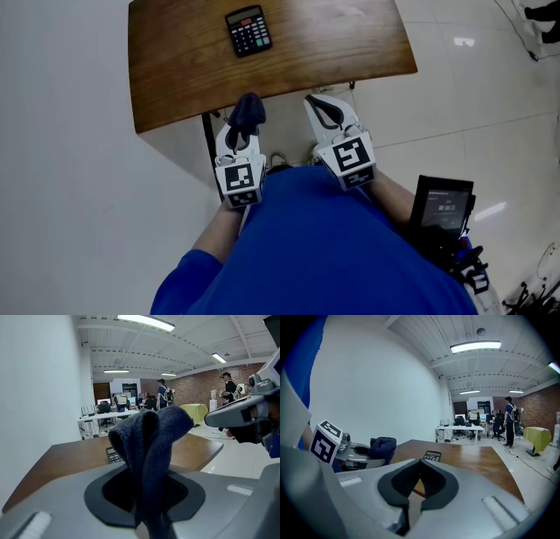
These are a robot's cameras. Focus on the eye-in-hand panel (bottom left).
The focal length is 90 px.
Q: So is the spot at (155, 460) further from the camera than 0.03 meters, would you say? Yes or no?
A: yes
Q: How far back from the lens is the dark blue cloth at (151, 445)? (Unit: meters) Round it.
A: 0.08
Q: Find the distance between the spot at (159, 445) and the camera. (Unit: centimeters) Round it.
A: 8
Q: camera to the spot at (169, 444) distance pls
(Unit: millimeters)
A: 82
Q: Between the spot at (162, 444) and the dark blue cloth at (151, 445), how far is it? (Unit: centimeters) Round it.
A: 1
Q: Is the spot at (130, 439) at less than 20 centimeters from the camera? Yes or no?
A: yes
